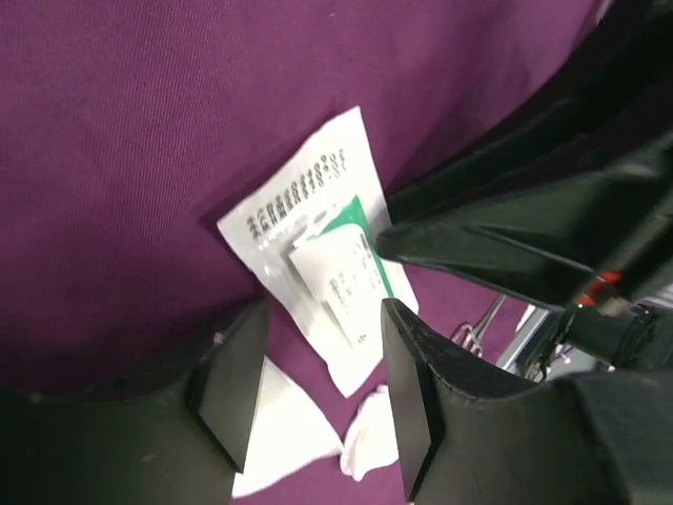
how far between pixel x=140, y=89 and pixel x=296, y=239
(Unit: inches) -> 2.7 in
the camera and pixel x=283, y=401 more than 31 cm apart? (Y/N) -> N
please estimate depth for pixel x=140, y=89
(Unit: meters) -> 0.096 m
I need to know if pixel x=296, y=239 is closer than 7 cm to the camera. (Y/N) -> N
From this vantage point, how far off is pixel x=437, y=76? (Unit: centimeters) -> 16.7 cm
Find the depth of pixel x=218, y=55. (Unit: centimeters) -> 10.5 cm
